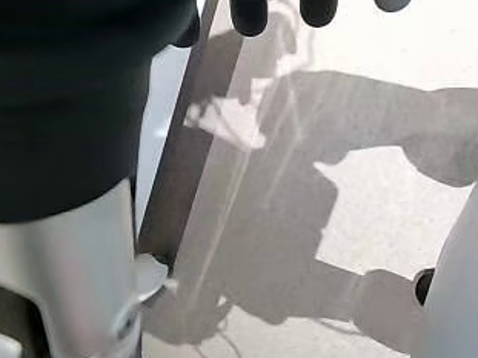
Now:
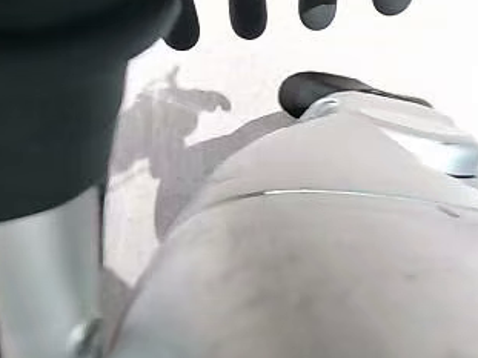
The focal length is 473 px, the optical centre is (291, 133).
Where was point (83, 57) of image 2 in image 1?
on the gripper
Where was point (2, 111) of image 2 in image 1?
on the gripper
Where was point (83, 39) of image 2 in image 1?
on the gripper
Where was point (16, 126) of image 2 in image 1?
on the gripper
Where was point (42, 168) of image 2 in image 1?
on the gripper
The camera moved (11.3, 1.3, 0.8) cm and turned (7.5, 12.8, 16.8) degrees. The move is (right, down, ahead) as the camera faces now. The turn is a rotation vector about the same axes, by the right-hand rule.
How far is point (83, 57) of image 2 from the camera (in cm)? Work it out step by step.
Same point in image 1: it moves with the camera, so can't triangulate
Depth ≈ 5.2 cm
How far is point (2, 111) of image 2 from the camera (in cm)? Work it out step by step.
Same point in image 1: it moves with the camera, so can't triangulate
Depth ≈ 5.2 cm
